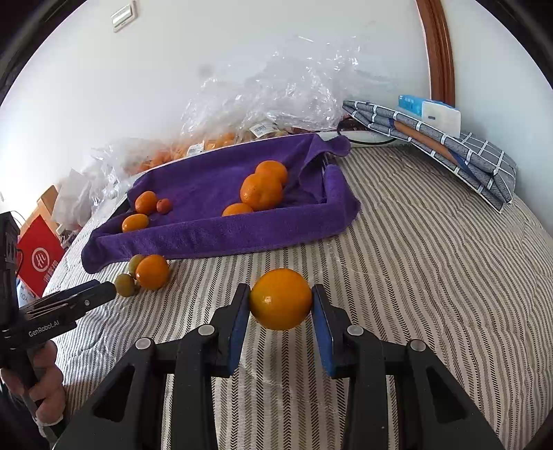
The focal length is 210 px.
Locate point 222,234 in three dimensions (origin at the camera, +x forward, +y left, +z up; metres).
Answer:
(0.185, 0.052, 0.001)

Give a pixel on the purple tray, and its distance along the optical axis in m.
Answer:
(221, 235), 0.185 m

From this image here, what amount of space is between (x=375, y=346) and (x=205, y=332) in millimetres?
66

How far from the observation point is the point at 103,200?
328 millimetres

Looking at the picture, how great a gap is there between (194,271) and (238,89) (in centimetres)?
41.8

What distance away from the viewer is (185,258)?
0.204 m

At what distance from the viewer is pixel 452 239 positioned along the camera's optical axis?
0.157 m

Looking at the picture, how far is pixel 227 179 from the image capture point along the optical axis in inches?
12.00

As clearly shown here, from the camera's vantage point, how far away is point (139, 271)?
0.168 metres

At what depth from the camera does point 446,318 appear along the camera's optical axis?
0.109m

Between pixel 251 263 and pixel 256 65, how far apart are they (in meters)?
0.451

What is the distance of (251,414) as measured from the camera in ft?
0.308

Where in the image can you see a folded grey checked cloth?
(467,156)

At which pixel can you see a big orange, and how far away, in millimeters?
(281,299), 101 millimeters

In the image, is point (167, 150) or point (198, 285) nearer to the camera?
point (198, 285)

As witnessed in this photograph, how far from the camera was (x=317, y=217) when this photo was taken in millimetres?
170

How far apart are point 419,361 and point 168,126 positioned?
62.2 centimetres

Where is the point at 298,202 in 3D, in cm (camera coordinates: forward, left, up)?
(22.0, -1.9, 3.4)

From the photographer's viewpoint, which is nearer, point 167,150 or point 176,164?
point 176,164

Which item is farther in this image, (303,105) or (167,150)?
(167,150)
